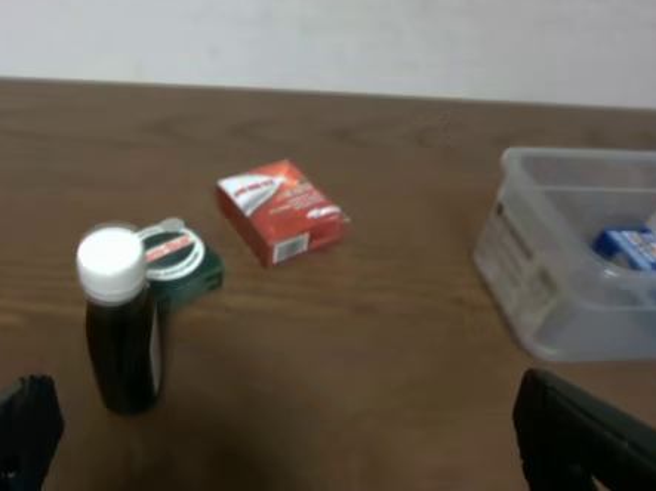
With 3 inches more along my pointing direction, would I still be short of the white cap at (110, 259)?
Answer: Yep.
How much do the fingers need to go left or right to get in line with the small dark bottle at (122, 333)? Answer in inches. Round it.
Answer: 3 left
Give me the side offset to the white cap at (110, 259), measured from the fingertips. Answer in inches. Round it.
Answer: 3 left
Determine if the green packet at (185, 263) is positioned left of the end effector.
Answer: Yep.
Estimate how much forward motion is left before the fingertips draw even with the red box at (288, 219). Answer in inches. Round it. Digits only.
Answer: 10
The small dark bottle at (122, 333): still ahead of the fingertips after they advance 8 inches in the direction they face?
Answer: Nope.
